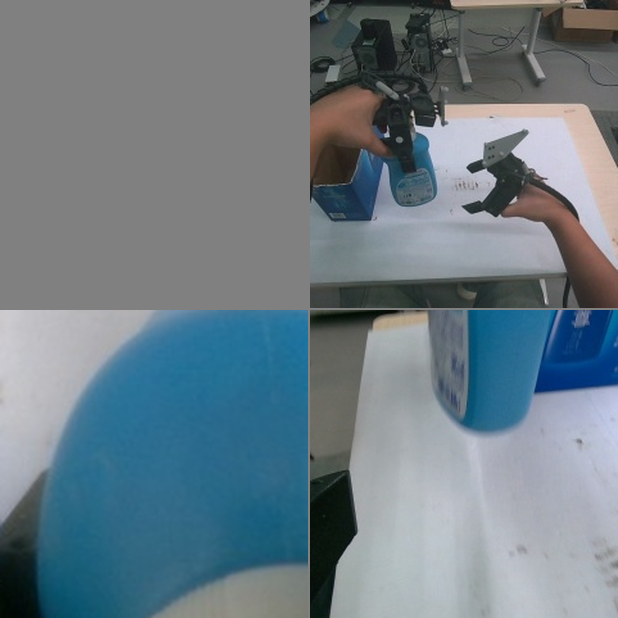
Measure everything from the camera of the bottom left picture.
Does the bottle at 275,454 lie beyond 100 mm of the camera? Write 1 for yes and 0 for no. 0
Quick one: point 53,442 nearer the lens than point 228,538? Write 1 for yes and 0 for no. 0
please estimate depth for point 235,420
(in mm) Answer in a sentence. I'd say 77 mm.
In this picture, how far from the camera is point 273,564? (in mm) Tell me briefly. 70 mm or so.
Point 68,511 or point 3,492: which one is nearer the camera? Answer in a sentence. Pretty sure it's point 68,511.
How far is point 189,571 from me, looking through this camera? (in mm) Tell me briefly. 73 mm or so.
